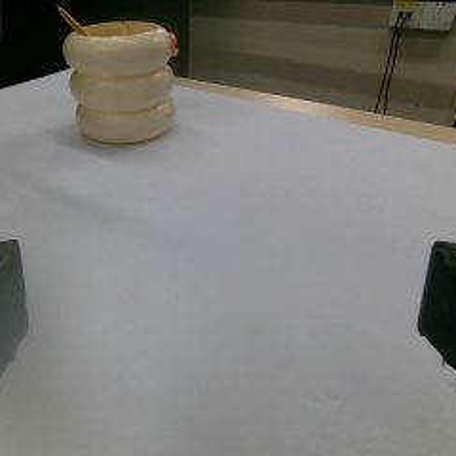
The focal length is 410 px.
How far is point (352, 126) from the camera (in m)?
0.424
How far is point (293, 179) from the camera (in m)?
0.335
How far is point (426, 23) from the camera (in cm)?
121.4
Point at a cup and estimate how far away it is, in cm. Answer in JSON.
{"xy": [116, 57], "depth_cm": 35.4}
